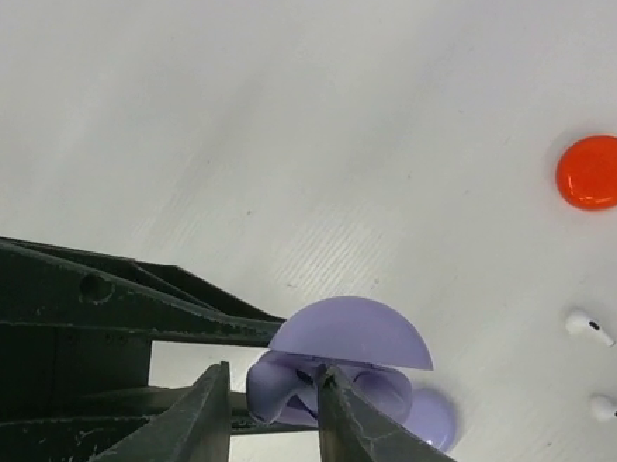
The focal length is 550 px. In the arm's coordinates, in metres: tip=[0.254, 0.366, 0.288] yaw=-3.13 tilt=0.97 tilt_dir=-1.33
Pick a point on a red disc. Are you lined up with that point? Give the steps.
Red disc: pixel (598, 173)
Going straight down, the gripper lands at: (391, 349)
Gap right in the picture ≈ 0.136 m
Gap up in the picture ≈ 0.116 m
Picture right, in the arm's axes = (cos(yaw), sin(yaw)) = (cos(-3.13), sin(-3.13)) = (-1.000, -0.012)
Picture up, in the arm's axes = (-sin(yaw), cos(yaw)) = (0.012, -1.000)
Move = gap right × picture right + gap up × picture up = 0.136 × (-1.000, -0.012) + 0.116 × (0.012, -1.000) = (-0.135, -0.118) m
Target = tip + move = (0.254, 0.366) + (-0.135, -0.118) = (0.119, 0.248) m
Length of the move = √((-0.135)² + (-0.118)²) = 0.179 m
Lined up (within 0.02 m)? 0.179 ≥ 0.02, so no
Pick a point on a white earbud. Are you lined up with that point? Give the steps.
White earbud: pixel (579, 323)
Going straight down, the gripper lands at: (391, 349)
Gap right in the picture ≈ 0.125 m
Gap up in the picture ≈ 0.019 m
Picture right, in the arm's axes = (cos(yaw), sin(yaw)) = (cos(-3.13), sin(-3.13)) = (-1.000, -0.012)
Picture up, in the arm's axes = (-sin(yaw), cos(yaw)) = (0.012, -1.000)
Move = gap right × picture right + gap up × picture up = 0.125 × (-1.000, -0.012) + 0.019 × (0.012, -1.000) = (-0.125, -0.021) m
Target = tip + move = (0.254, 0.366) + (-0.125, -0.021) = (0.129, 0.345) m
Length of the move = √((-0.125)² + (-0.021)²) = 0.127 m
Lined up (within 0.02 m)? 0.127 ≥ 0.02, so no
